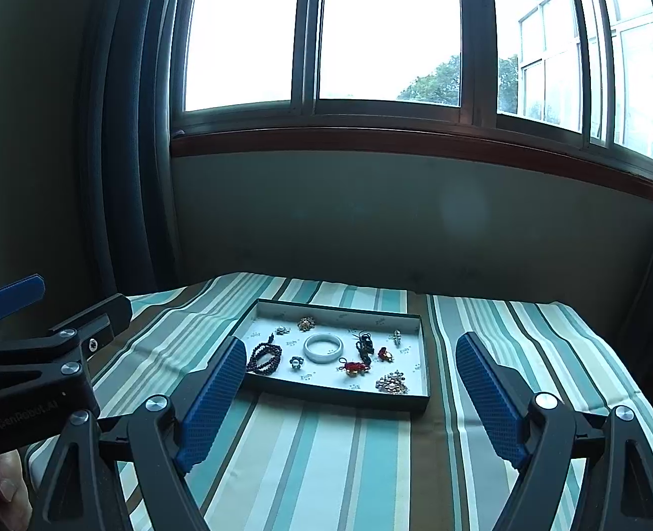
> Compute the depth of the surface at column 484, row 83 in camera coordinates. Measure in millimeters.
Estimated at 793 millimeters.
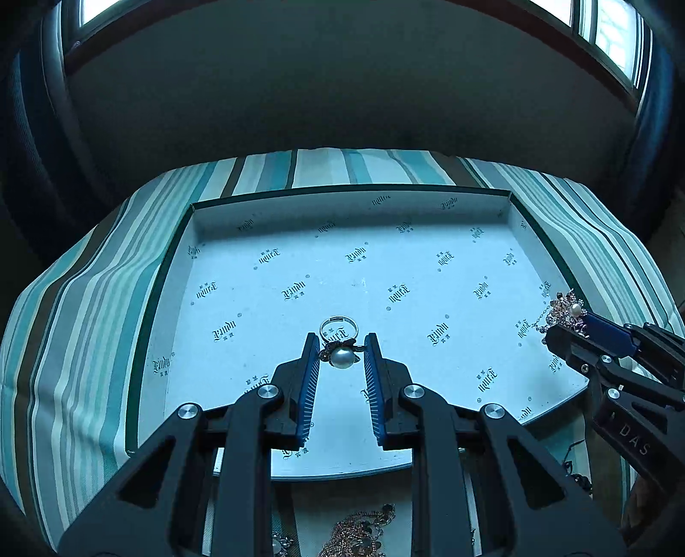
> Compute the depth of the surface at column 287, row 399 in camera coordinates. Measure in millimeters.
Estimated at 78 millimeters.
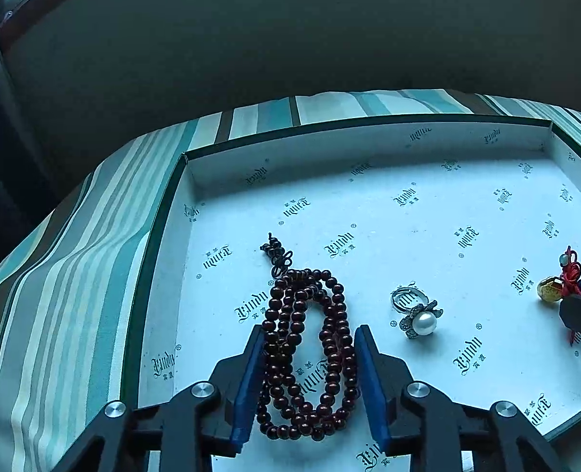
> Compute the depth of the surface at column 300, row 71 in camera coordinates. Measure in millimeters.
Estimated at 534 millimeters.
